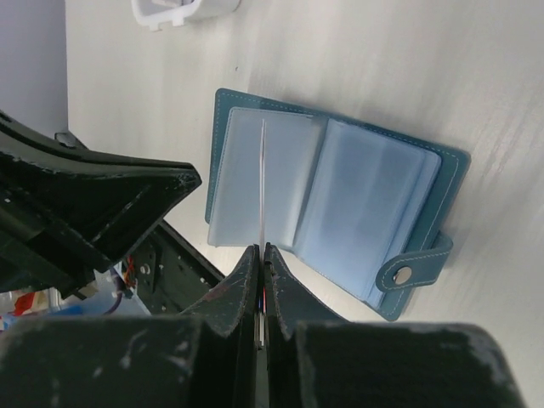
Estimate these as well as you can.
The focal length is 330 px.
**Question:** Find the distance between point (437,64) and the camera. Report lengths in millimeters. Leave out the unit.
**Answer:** 161

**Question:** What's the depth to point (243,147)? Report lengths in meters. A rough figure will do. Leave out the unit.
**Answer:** 0.18

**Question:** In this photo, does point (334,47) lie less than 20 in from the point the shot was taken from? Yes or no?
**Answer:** yes

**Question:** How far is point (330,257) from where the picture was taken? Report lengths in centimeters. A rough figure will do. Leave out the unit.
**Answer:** 21

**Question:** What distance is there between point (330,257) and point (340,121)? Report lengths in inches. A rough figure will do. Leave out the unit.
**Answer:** 3

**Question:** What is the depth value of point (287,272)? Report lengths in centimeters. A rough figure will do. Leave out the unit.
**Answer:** 11

